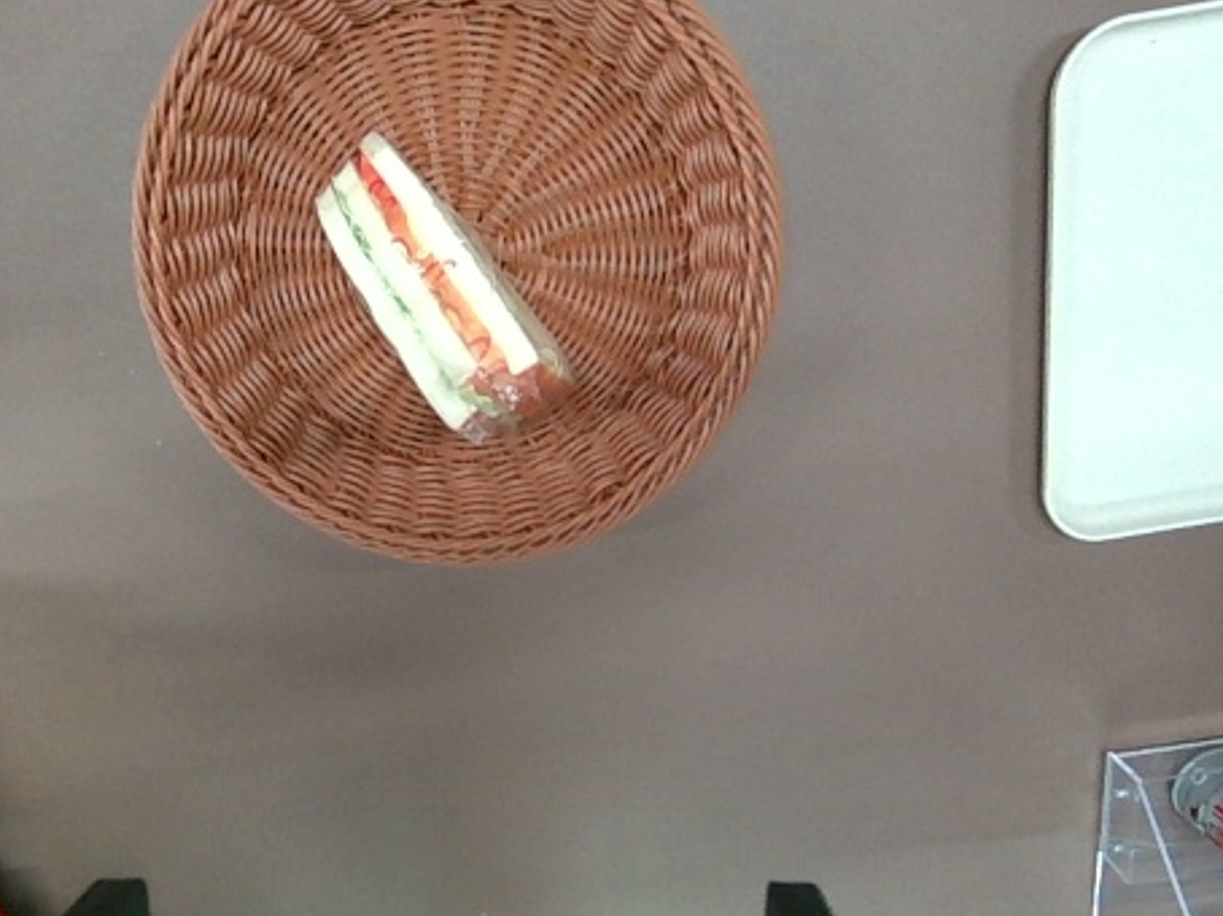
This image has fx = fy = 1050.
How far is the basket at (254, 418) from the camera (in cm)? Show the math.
True size ~ 28.9 cm
Opposite edges: (133, 233), (779, 233)
Size in pixels = 779 - 133 = 646 px
Distance from the camera = focal length * true size / size in pixels = 1050 * 28.9 / 646 = 47.0 cm
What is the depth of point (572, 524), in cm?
51.9
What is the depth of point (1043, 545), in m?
0.593
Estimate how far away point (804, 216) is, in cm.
52.2
